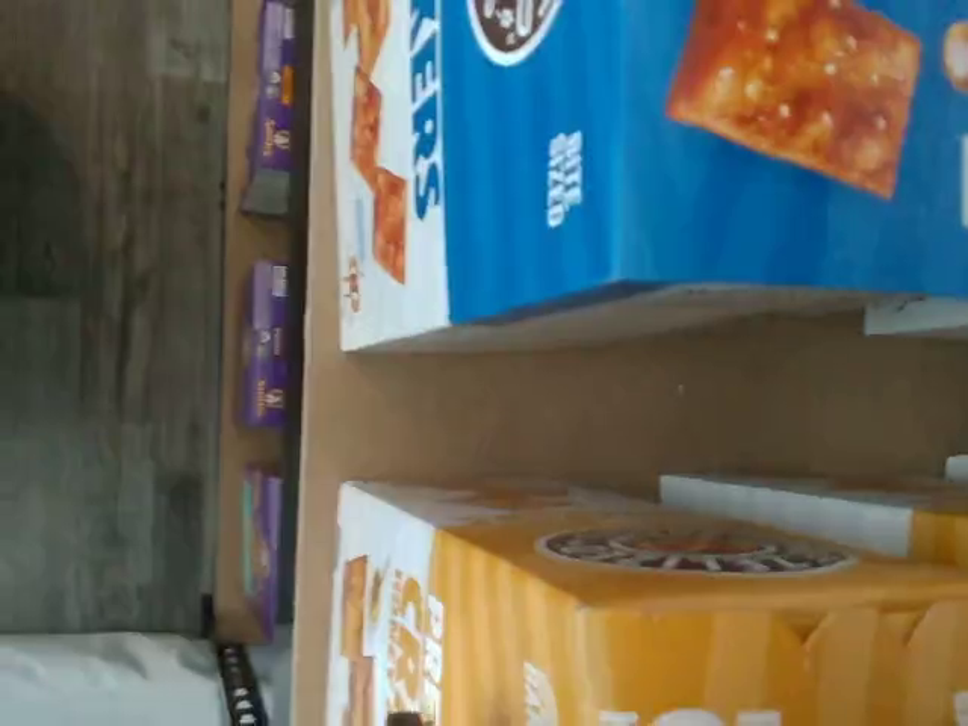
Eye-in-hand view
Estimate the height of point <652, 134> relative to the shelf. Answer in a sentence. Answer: Its height is 0.215 metres.
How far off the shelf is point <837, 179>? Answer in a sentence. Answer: It's 0.219 metres up.
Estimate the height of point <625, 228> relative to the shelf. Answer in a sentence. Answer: Its height is 0.214 metres.
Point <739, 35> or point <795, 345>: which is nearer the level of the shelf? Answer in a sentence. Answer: Point <795, 345> is lower.
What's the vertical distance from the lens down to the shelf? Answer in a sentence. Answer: It's 0.319 metres up.
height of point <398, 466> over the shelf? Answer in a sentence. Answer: Its height is 0.000 metres.
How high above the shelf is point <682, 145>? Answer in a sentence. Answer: It's 0.216 metres up.
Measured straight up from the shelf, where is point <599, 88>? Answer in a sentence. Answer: Its height is 0.207 metres.
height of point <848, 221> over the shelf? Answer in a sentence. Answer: It's 0.219 metres up.
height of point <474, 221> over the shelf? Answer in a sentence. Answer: It's 0.154 metres up.
